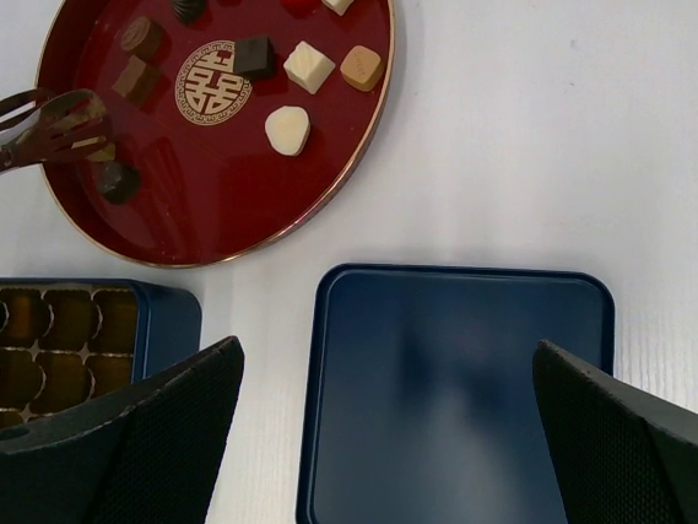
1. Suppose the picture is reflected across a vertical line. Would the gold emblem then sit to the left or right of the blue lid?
right
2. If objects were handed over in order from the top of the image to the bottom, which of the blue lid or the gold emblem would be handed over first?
the gold emblem
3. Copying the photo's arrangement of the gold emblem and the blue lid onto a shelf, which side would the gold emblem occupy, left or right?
left
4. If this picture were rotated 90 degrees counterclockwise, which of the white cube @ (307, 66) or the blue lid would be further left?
the white cube
